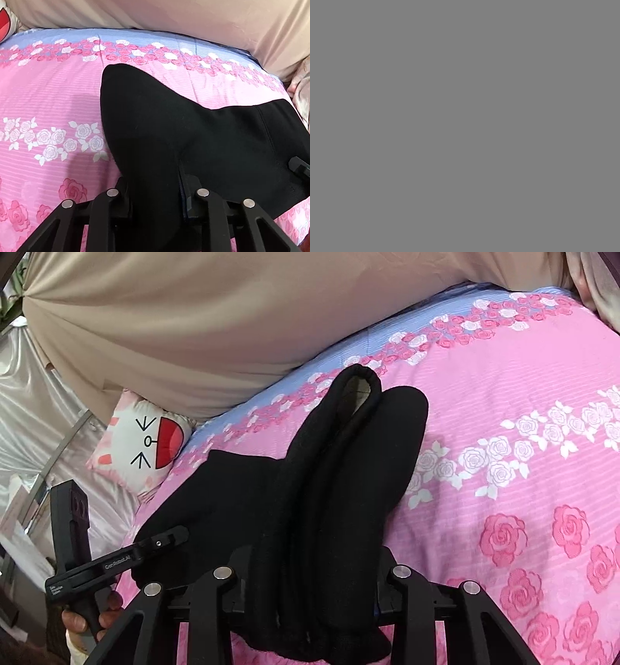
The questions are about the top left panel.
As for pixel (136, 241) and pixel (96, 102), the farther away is pixel (96, 102).
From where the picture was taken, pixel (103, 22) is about 39 centimeters away.
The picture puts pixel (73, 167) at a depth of 17 centimeters.
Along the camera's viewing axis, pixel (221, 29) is 39 centimeters out.
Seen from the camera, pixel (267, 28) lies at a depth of 35 centimeters.
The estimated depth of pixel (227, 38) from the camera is 43 centimeters.
